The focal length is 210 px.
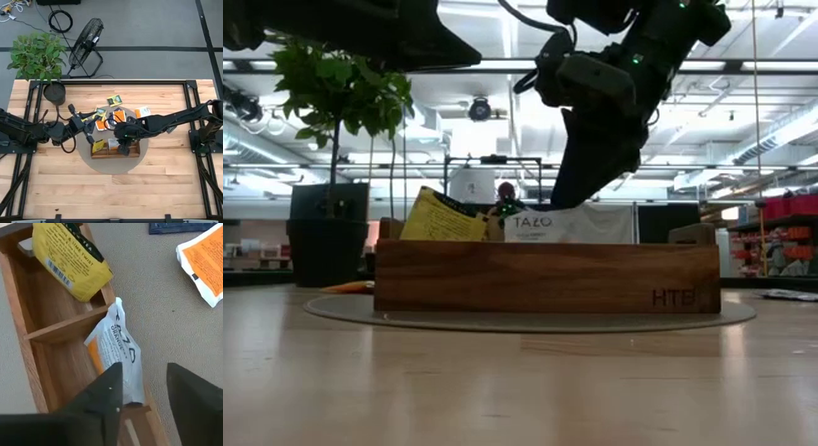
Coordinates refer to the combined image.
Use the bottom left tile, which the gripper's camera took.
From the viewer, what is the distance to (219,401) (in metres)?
0.063

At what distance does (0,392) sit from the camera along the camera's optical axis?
0.204m

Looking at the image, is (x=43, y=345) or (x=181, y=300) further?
(x=181, y=300)

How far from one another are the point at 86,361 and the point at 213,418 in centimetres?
14.3

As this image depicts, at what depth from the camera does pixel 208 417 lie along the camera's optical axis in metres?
0.063

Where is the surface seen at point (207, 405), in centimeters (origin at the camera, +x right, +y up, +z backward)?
(3.0, -2.2, -6.3)

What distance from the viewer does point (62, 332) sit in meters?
0.169

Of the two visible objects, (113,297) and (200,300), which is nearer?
(113,297)

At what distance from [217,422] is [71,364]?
0.500ft

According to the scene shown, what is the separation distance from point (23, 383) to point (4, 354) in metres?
0.036

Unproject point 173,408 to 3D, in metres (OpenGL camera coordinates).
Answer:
(0.028, -0.034, -0.093)

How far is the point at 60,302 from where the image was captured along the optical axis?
207mm

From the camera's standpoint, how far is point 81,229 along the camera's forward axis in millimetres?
169

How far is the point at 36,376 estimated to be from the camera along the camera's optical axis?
0.154 m

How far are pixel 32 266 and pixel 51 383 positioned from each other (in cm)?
11.1

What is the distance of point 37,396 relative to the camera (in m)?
0.151
